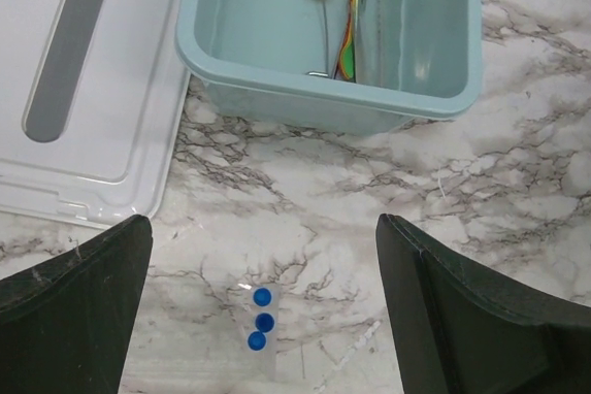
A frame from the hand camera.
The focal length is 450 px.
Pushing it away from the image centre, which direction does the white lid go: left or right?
Left

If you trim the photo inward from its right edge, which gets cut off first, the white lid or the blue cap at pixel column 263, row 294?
The blue cap

